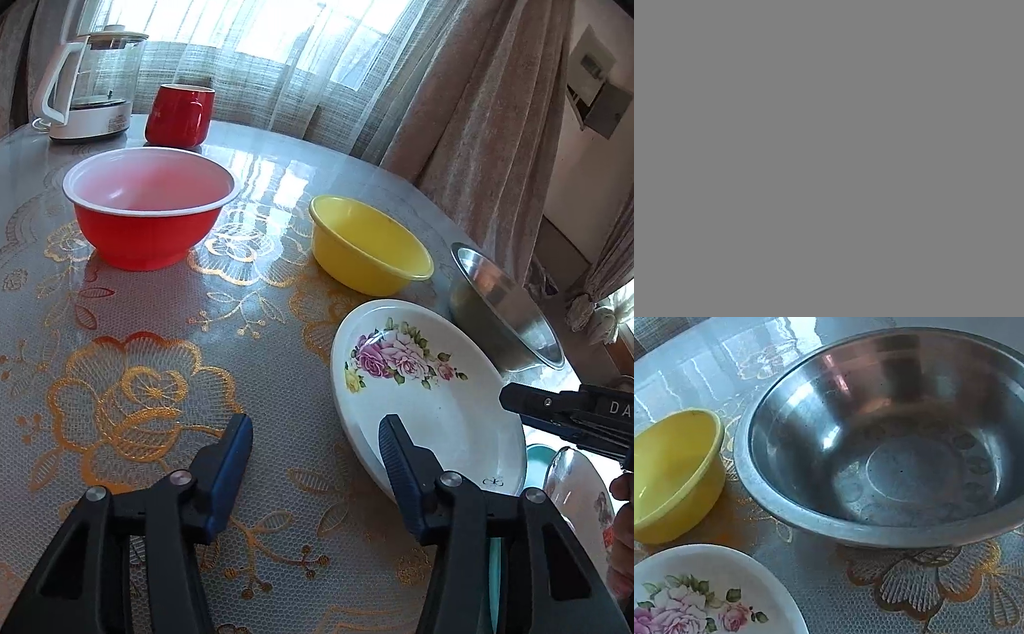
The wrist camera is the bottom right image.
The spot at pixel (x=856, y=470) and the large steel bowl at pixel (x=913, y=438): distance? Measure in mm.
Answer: 44 millimetres.
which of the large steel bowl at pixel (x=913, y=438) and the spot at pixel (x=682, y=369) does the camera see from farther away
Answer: The spot at pixel (x=682, y=369).
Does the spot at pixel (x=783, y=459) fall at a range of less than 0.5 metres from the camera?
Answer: Yes.
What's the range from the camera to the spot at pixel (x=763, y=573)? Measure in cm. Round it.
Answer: 15 centimetres.
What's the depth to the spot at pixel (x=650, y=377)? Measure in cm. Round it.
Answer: 48 centimetres.
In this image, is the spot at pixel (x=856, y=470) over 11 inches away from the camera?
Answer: No.
